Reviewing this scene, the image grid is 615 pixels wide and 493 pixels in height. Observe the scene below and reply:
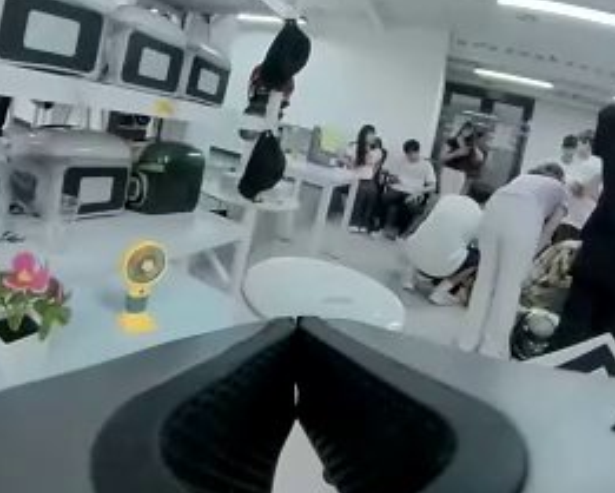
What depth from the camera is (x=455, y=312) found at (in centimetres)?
295.0

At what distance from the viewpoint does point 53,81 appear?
19.80 inches

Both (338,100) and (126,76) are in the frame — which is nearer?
(126,76)

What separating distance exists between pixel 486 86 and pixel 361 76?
191.4 cm

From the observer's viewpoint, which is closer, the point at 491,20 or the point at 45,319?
the point at 45,319

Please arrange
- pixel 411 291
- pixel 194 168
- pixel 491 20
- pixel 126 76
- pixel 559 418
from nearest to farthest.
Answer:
pixel 559 418 < pixel 126 76 < pixel 194 168 < pixel 411 291 < pixel 491 20

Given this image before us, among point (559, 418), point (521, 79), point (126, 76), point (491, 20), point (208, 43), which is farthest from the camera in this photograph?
point (521, 79)

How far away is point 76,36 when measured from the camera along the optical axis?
1.970 feet

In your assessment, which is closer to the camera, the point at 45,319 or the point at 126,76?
the point at 45,319

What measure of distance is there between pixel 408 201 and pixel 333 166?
5.171 feet

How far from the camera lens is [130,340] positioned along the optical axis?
1.854 feet

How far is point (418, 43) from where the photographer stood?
418.3 centimetres

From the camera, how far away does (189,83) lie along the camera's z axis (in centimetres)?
110.5

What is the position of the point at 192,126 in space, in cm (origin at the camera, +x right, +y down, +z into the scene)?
(-54.1, -54.0, 152.7)

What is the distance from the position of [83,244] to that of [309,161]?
2.323 meters

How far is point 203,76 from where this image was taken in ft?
3.799

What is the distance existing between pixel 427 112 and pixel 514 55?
1669mm

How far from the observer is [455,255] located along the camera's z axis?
2.802 m

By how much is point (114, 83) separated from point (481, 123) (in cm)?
508.0

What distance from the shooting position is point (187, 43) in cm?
101.2

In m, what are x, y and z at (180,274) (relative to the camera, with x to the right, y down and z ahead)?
(-0.296, 0.075, 0.828)

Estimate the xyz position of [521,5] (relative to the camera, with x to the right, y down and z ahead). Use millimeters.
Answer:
(1898, -1914, 2301)

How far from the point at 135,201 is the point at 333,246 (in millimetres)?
2447
